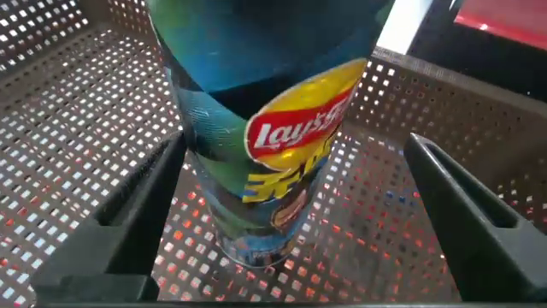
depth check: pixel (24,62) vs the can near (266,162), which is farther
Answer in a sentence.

Between pixel (24,62) and the can near (266,162), the one lying at greater depth is pixel (24,62).

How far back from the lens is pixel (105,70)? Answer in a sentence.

Pixel (105,70) is at a depth of 12 inches.

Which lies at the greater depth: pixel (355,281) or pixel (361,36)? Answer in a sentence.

Between pixel (355,281) and pixel (361,36), the greater distance from the camera belongs to pixel (355,281).

